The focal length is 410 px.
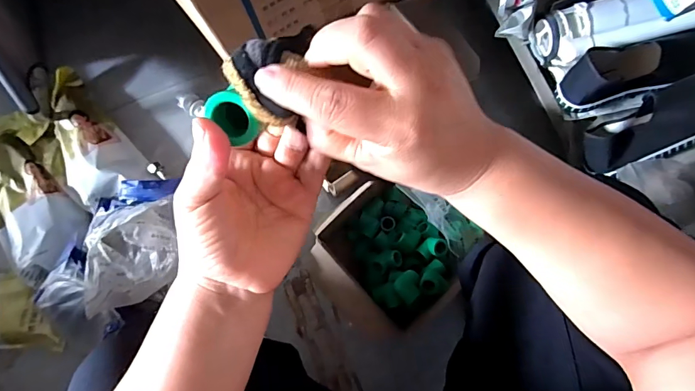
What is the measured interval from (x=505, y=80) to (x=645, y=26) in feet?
0.762

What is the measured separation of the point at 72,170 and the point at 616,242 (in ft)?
2.805

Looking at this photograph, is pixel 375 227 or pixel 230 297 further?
pixel 375 227

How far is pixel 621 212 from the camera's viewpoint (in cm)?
24.6

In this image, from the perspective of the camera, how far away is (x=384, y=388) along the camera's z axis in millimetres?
734

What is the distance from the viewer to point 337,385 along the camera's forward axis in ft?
2.378

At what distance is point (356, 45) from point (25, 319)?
0.812 m

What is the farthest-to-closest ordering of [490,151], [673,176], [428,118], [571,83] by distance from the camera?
[571,83] → [673,176] → [490,151] → [428,118]

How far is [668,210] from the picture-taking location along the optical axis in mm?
626

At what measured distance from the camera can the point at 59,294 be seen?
0.673 metres

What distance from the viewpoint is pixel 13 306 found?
2.336 feet

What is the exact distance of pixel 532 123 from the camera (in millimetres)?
793

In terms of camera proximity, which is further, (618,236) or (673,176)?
(673,176)

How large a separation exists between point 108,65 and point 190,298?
2.715 ft

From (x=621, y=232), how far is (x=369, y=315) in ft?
1.392

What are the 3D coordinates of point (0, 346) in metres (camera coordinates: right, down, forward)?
(-0.574, 0.250, 0.687)

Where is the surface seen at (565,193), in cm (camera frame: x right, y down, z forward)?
(13.2, -0.1, 24.7)

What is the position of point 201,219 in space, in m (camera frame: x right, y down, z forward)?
(-0.083, 0.014, 0.236)

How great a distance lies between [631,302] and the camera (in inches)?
9.51

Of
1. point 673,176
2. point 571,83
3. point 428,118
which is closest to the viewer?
point 428,118

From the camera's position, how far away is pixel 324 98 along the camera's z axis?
0.193 metres

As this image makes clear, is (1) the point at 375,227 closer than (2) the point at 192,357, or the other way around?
(2) the point at 192,357

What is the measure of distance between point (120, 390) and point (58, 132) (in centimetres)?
69.5
